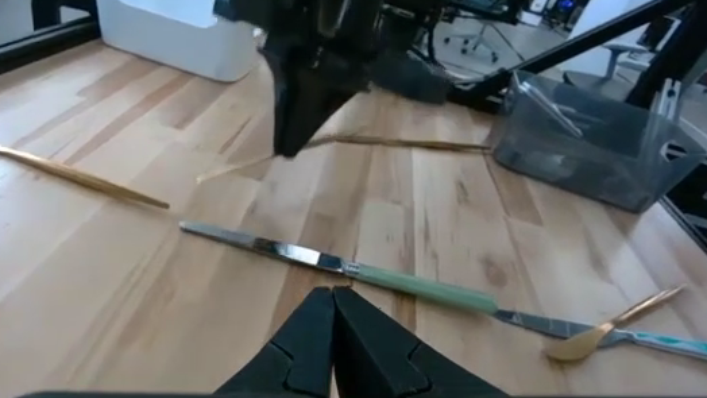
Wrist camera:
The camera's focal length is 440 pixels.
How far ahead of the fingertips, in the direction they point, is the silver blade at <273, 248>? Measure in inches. 7 inches
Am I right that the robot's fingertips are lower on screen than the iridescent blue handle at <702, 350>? no
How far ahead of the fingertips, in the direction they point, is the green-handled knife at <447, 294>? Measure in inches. 7 inches
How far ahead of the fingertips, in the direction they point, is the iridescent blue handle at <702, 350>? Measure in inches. 7 inches
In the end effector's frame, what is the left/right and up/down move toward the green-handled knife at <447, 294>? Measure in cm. 9 centimeters right and 8 centimeters down
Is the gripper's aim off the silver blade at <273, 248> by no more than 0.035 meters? no
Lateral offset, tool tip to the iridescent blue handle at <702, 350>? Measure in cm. 28 centimeters right
